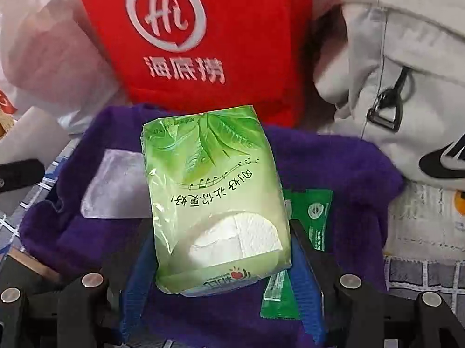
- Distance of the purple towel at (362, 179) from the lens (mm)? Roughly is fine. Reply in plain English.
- 242 millimeters, roughly.
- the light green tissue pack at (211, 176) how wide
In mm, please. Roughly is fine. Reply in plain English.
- roughly 52 millimeters
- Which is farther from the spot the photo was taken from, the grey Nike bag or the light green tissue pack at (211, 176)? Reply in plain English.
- That would be the grey Nike bag.
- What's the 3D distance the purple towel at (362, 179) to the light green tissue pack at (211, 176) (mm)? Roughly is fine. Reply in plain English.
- Approximately 187 millimeters.
